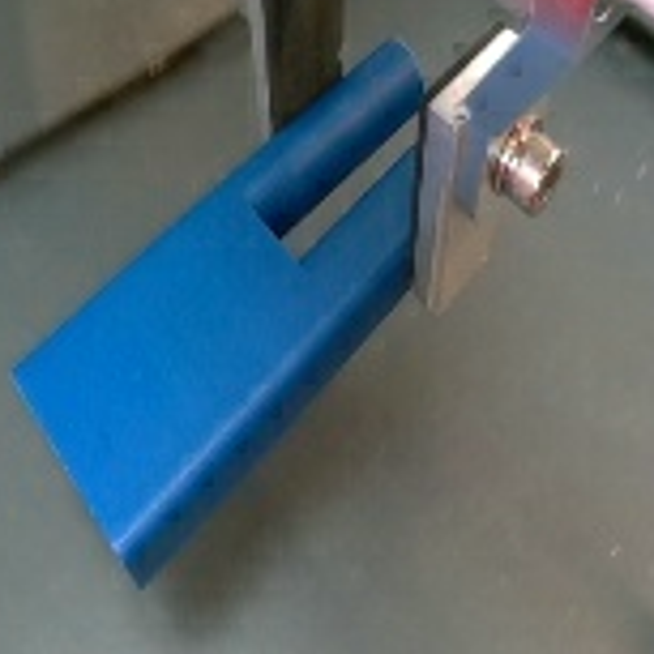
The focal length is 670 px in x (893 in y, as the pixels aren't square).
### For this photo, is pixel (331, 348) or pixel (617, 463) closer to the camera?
Pixel (331, 348)

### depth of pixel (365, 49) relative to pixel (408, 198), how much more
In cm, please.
10.7 cm

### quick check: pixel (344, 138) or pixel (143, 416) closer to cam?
Pixel (143, 416)

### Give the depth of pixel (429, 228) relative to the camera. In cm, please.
12.0 cm

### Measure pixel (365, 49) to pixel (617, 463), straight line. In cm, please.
14.1 cm

